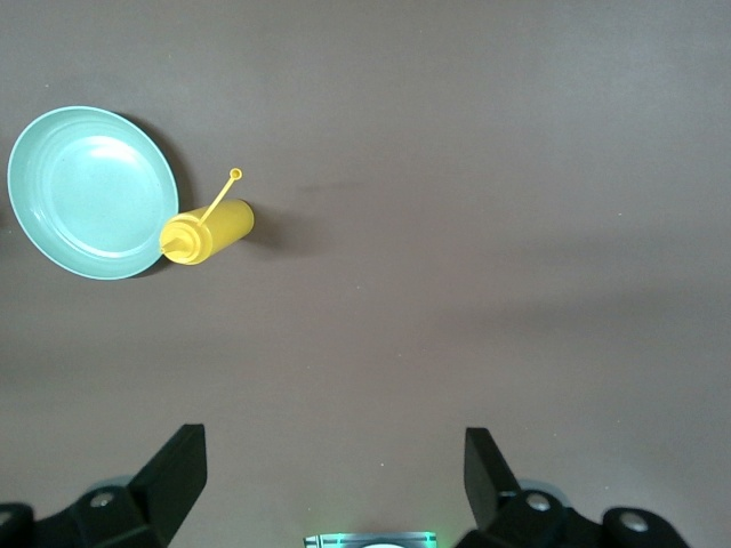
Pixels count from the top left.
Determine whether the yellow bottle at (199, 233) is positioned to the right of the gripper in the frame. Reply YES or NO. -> NO.
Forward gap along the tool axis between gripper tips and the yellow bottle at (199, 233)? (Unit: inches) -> About 9.5 in, forward only.
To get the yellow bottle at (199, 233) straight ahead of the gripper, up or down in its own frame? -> Move up.
